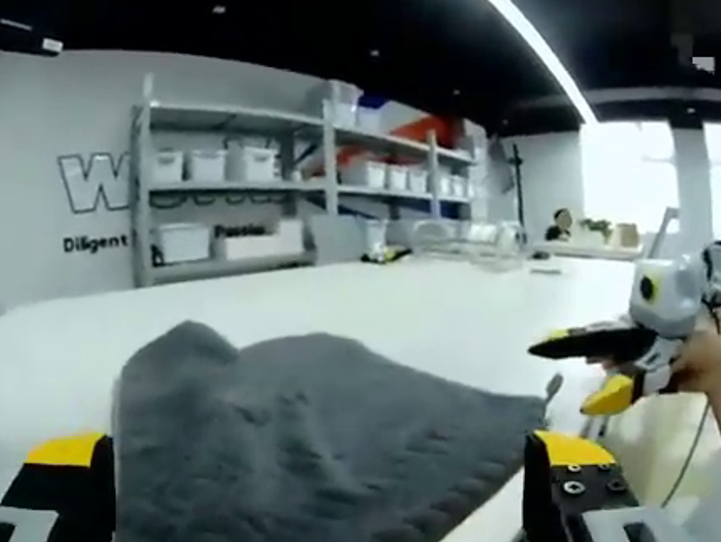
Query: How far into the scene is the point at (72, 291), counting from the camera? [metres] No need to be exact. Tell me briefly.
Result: Approximately 2.0 metres.
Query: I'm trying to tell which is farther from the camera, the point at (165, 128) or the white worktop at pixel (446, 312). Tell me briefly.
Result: The point at (165, 128) is further away.
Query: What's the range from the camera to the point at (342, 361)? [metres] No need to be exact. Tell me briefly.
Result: Roughly 0.4 metres from the viewpoint.
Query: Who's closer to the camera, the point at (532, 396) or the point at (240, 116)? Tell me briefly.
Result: The point at (532, 396) is closer to the camera.
